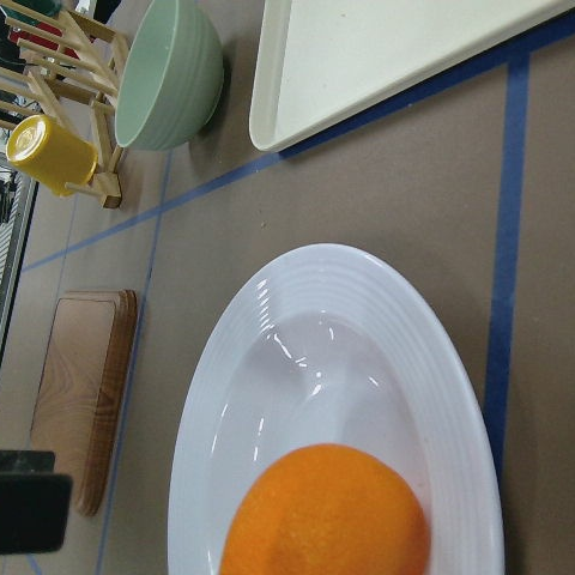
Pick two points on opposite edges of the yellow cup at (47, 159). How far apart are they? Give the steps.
Actual size ≈ 6.7 cm
Edge pixels: (35, 179), (67, 130)
Apparent size = sqrt((67 - 35)^2 + (179 - 130)^2) = 59 px
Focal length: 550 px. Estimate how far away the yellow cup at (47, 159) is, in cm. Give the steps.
Distance from the camera = focal length * actual size / apparent size = 550 * 6.7 / 59 = 62.5 cm
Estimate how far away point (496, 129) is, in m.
0.222
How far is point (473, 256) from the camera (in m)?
0.219
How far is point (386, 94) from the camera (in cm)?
26.8
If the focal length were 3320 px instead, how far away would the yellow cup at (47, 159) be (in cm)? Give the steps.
Distance from the camera = focal length * actual size / apparent size = 3320 * 6.7 / 59 = 377.0 cm
